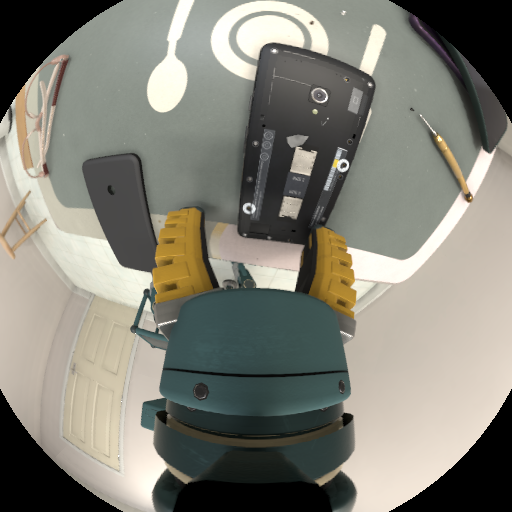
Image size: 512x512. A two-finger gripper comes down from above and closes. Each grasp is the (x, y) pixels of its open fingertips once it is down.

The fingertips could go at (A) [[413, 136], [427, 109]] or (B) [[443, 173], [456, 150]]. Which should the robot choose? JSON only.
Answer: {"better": "B", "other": "slips"}

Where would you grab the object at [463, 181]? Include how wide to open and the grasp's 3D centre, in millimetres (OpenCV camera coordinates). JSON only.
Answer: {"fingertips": [[445, 175], [457, 154]], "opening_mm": 31, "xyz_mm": [186, -87, 70]}

